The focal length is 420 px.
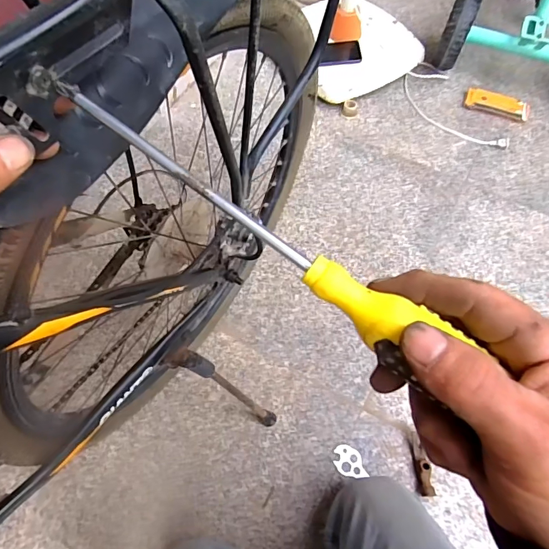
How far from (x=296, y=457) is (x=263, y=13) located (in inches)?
25.96

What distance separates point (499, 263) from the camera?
0.930 m

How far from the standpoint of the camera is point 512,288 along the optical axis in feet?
2.977

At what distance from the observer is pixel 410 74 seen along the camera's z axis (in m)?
1.163

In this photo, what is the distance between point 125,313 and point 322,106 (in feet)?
2.362

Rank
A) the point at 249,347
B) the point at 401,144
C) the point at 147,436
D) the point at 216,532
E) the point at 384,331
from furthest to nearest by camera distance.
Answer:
the point at 401,144, the point at 249,347, the point at 147,436, the point at 216,532, the point at 384,331

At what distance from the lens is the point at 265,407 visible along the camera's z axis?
2.543ft

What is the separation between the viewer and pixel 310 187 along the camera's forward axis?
1.010 meters

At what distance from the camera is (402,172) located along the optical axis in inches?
40.90

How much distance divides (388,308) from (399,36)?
1187mm

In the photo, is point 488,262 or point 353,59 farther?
point 353,59

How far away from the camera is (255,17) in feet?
0.866

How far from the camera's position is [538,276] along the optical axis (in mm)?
918

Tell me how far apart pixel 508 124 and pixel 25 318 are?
1.189 m

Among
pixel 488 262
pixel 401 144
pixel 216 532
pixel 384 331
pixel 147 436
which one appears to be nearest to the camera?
pixel 384 331

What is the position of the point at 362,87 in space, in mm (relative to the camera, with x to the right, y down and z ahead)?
(223, -474, 1081)

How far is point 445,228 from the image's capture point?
96.6cm

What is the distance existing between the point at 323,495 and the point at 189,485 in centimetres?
22.9

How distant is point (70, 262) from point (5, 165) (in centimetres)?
79.7

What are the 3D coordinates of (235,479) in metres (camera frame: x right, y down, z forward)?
(-0.068, 0.352, 0.715)

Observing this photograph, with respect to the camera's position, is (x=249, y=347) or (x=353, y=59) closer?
(x=249, y=347)

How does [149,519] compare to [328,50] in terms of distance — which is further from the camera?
[328,50]

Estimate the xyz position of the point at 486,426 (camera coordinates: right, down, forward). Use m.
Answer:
(0.076, 0.055, 0.152)
